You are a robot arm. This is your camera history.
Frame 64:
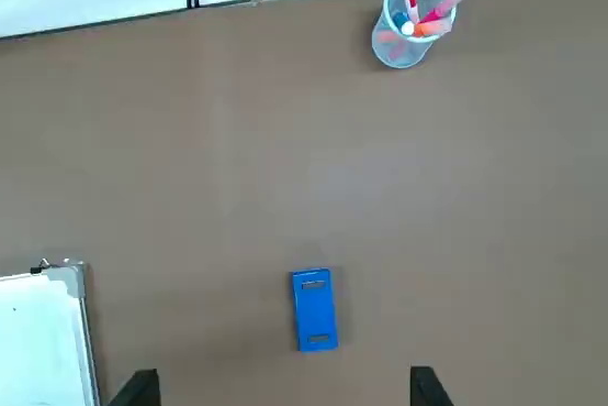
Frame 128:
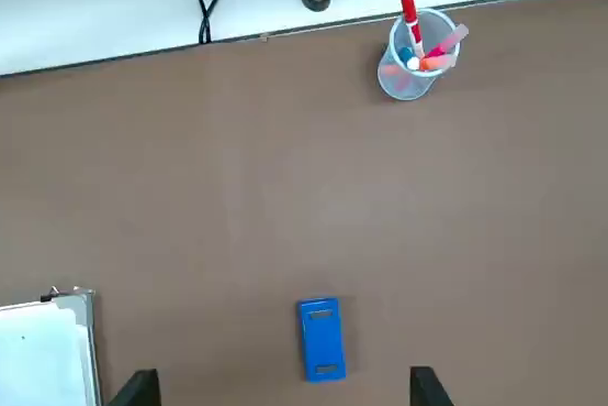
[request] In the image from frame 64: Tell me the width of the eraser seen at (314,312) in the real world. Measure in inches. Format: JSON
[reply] {"answer_in": 2.2}
